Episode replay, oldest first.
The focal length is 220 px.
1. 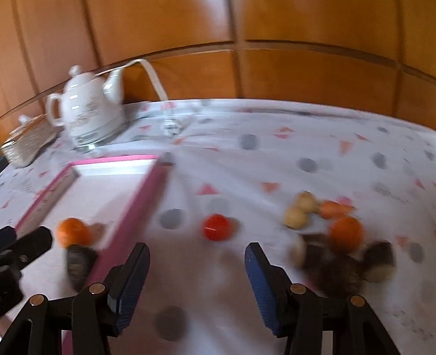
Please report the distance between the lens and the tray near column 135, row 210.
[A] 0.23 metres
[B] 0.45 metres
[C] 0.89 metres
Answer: A
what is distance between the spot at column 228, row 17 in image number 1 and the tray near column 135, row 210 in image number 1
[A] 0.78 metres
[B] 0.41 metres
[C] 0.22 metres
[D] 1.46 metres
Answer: B
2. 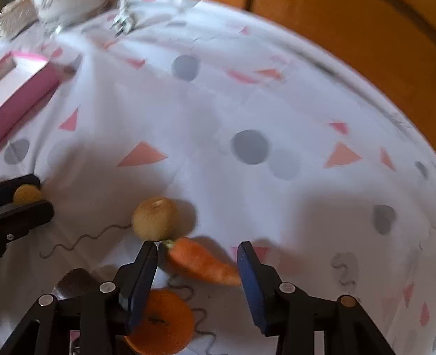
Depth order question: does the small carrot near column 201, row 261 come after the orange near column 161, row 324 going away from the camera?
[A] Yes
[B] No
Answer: A
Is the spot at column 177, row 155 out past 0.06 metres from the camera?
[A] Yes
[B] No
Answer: A
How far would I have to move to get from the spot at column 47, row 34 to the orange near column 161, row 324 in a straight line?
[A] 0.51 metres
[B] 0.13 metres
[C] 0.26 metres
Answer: A
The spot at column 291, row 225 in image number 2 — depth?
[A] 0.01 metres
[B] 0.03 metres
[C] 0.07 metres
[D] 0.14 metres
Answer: D
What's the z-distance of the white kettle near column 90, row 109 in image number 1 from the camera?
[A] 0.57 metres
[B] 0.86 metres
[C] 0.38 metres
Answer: C
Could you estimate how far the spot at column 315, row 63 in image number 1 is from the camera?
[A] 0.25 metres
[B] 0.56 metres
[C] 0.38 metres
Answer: C
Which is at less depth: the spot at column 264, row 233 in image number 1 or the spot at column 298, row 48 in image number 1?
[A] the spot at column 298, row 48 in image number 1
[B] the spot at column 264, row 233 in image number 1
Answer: B
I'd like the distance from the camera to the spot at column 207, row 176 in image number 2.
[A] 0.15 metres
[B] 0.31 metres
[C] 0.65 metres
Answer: A
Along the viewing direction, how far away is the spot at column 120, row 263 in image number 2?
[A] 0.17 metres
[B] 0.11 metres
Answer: B
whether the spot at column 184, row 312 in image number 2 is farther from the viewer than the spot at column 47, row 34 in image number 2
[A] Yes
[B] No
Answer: B
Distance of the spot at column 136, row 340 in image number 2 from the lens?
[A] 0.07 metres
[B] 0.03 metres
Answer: A
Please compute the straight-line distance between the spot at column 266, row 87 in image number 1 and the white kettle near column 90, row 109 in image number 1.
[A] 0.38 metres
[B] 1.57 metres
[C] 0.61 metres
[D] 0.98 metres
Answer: A
